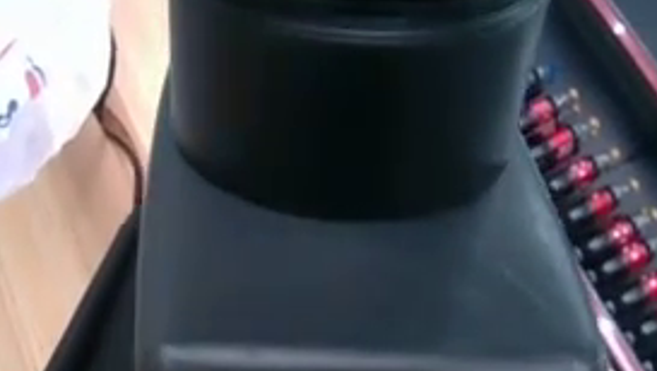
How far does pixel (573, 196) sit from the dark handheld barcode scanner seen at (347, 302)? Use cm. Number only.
192.7
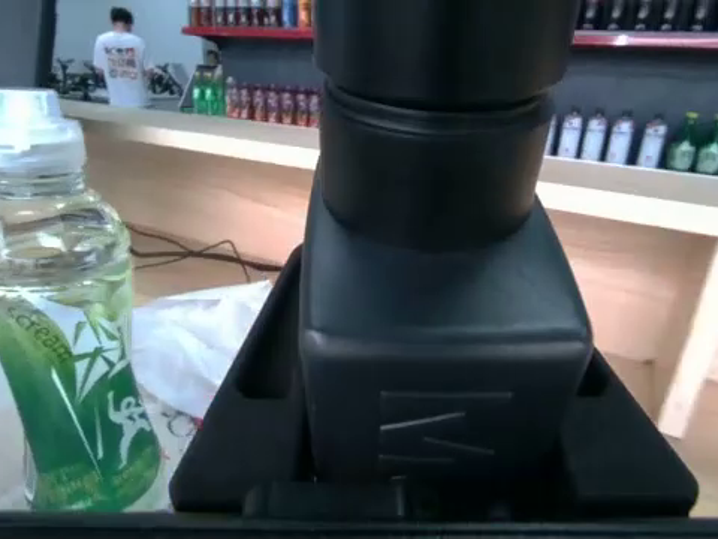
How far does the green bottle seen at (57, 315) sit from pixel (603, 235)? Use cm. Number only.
36.2
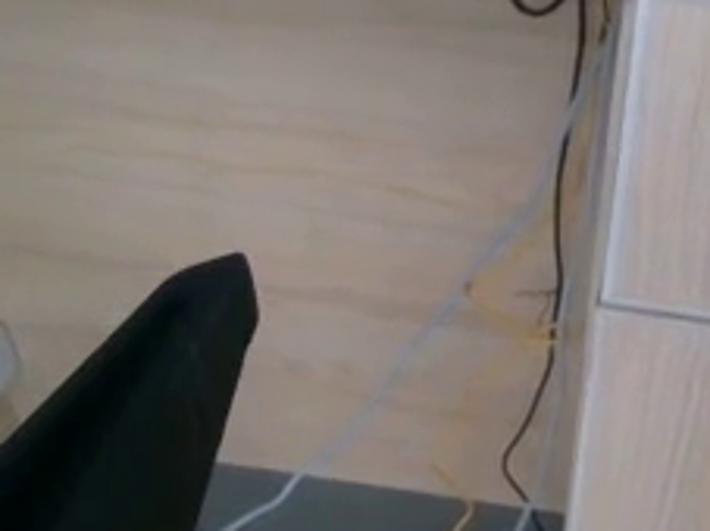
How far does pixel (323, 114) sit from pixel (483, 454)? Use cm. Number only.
45.9
